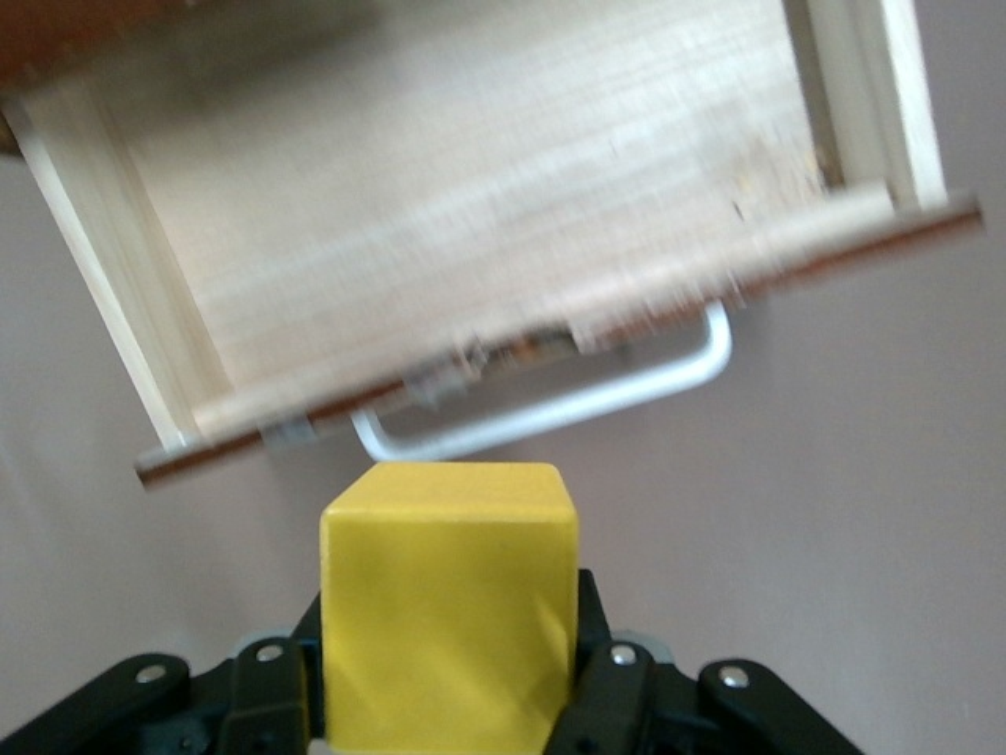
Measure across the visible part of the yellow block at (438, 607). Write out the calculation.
Real span ≈ 4.8 cm
Opposite edges: (323, 607), (576, 607)
Span in the image = 576 − 323 = 253 px
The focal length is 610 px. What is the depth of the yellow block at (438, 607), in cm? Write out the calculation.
Depth = focal length × real span ÷ span in the image = 610 × 4.8 ÷ 253 = 11.6 cm
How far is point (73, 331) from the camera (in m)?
0.433
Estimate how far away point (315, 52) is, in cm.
26.7
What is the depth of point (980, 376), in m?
0.386
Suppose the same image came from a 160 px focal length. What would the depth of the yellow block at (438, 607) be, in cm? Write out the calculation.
Depth = focal length × real span ÷ span in the image = 160 × 4.8 ÷ 253 = 3.0 cm
